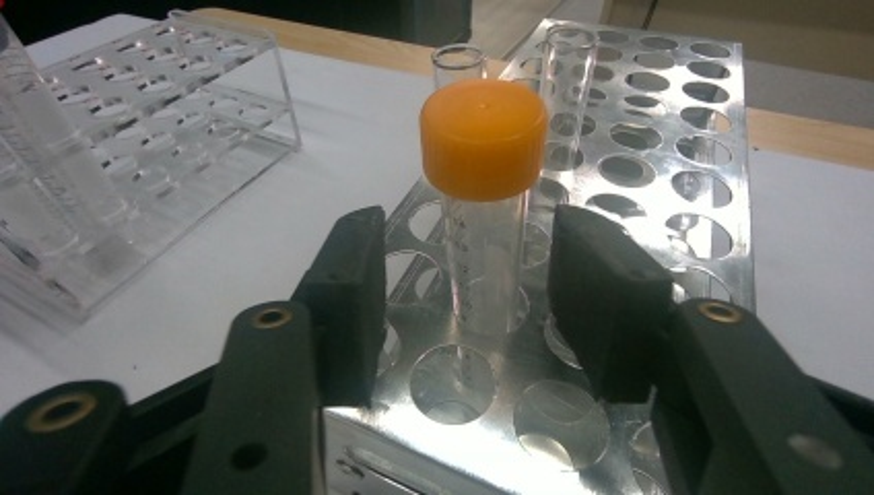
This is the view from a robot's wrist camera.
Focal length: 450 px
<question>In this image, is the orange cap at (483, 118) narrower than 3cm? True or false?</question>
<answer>true</answer>
